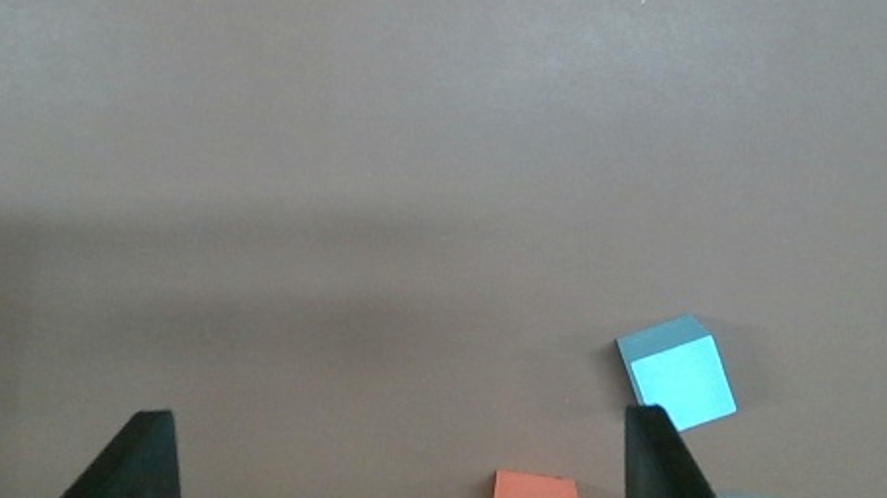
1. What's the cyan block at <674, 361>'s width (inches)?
2.5
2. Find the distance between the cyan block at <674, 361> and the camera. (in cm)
53.5
